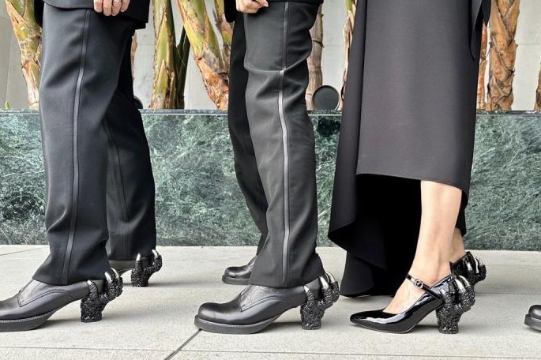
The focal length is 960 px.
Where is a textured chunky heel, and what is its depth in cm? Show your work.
Location: (318, 302)
Endpoints: (303, 329), (332, 276)
Apparent span = sqrt((332 - 303)^2 + (329 - 276)^2) = 60 px
Actual span: about 12.1 cm
Depth = focal length * actual span / apparent span = 960 * 12.1 / 60 = 193.6 cm
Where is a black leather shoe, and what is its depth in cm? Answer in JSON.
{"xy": [43, 304], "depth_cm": 188.1}
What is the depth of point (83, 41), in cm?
199.8
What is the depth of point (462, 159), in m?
1.965
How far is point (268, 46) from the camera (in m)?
1.992
